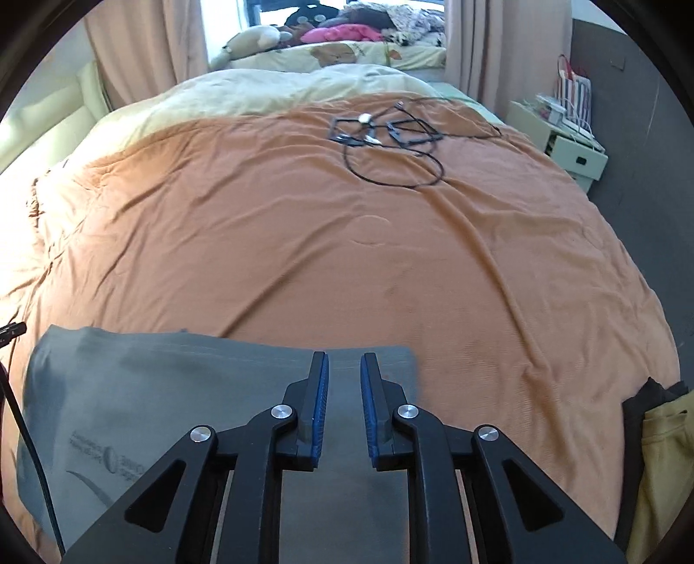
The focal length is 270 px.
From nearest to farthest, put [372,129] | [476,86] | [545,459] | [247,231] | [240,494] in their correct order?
[240,494]
[545,459]
[247,231]
[372,129]
[476,86]

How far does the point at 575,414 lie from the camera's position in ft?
0.633

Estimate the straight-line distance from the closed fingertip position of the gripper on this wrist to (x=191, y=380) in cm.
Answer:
15.2

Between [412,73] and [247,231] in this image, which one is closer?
[247,231]

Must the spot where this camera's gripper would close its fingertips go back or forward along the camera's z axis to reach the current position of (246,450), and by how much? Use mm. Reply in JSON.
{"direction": "back", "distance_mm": 66}

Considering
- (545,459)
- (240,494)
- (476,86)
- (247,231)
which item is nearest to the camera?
(240,494)

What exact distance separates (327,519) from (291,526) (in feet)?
0.085

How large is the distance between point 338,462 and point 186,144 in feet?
2.361

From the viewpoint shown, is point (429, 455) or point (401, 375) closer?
point (429, 455)

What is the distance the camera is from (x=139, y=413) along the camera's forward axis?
179 millimetres

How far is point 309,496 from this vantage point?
0.508ft

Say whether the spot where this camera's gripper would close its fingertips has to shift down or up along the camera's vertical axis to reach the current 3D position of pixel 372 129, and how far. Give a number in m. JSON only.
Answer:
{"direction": "up", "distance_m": 0.361}

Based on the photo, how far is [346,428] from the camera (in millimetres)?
182

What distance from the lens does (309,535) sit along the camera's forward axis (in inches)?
5.44

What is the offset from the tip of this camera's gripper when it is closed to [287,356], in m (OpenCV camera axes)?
(-0.048, 0.009, 0.088)

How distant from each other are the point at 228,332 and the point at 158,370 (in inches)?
3.12

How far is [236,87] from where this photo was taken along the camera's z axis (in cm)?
66.6

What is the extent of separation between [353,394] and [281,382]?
55 millimetres

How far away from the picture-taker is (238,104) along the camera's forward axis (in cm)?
60.5

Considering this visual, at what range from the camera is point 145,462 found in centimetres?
15.4

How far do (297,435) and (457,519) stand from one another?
0.050 meters

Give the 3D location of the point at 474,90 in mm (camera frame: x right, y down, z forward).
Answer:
(580, -947, 924)

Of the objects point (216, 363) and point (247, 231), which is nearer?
point (216, 363)

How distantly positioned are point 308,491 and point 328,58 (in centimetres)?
137.9

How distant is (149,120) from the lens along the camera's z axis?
0.547 m

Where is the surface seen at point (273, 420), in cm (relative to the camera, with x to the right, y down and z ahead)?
(-2.2, 3.6, 7.6)

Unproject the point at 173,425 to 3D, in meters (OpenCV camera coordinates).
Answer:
(-0.140, 0.102, 0.177)
